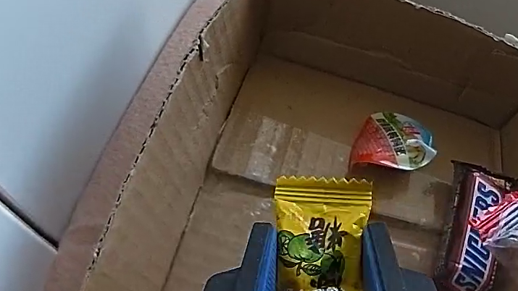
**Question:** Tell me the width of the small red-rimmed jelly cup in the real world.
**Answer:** Best guess: 0.039 metres.

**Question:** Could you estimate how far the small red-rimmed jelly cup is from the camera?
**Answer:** I'd say 0.211 metres.

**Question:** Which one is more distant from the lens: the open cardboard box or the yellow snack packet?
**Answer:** The open cardboard box is farther.

